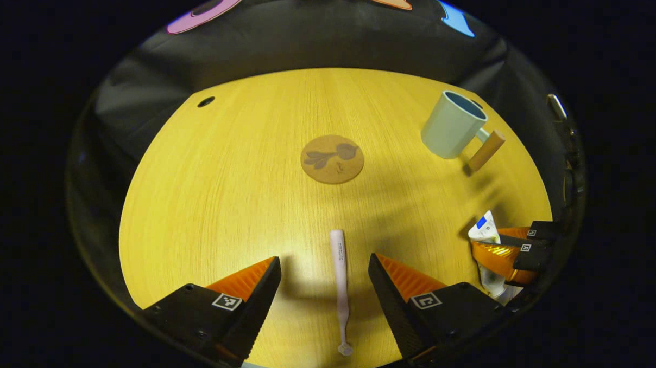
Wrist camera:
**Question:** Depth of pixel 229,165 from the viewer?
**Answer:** 21.0cm

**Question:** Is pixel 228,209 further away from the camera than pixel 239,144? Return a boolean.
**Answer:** False

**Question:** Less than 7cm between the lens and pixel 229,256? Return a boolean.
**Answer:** False

